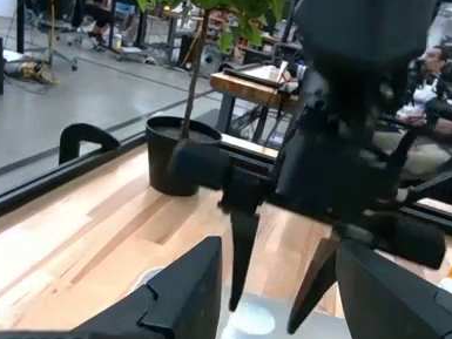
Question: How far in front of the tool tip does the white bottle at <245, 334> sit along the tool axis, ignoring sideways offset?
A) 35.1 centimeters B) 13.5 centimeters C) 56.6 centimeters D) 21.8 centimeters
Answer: B) 13.5 centimeters

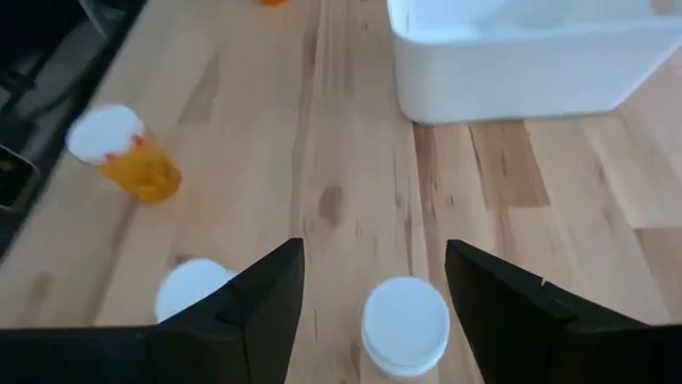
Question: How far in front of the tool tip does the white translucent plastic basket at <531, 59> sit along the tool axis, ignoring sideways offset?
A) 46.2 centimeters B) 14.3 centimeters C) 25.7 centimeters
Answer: B) 14.3 centimeters

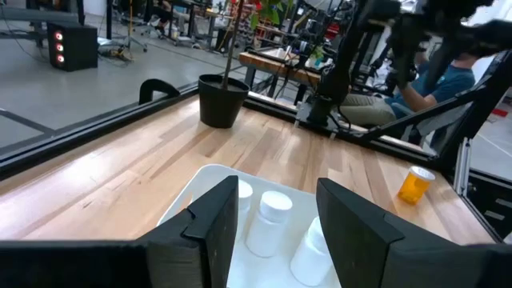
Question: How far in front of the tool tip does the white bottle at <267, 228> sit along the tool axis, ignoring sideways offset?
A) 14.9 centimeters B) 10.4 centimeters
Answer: A) 14.9 centimeters

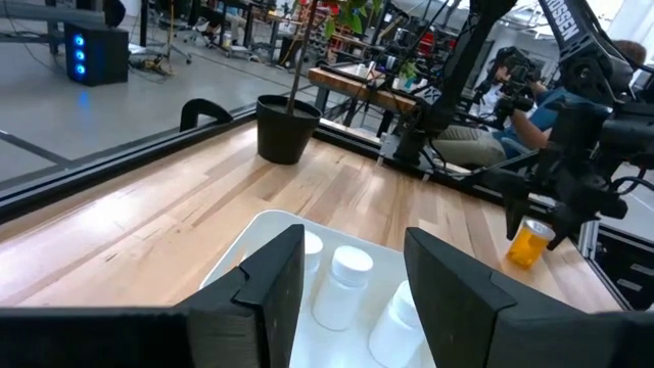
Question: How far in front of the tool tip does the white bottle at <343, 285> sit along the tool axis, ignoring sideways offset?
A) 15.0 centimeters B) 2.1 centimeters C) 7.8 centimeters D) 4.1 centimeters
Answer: A) 15.0 centimeters

